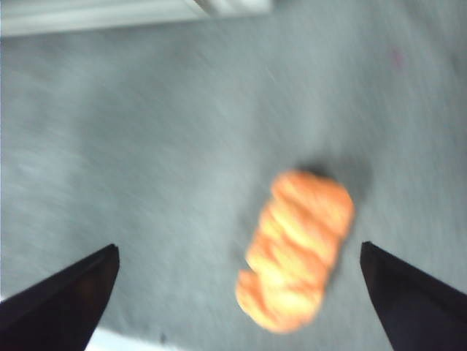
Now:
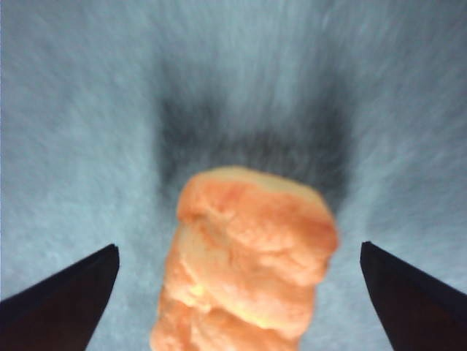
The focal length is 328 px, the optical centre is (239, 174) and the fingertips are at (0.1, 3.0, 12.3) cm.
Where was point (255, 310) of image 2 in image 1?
[305, 235]
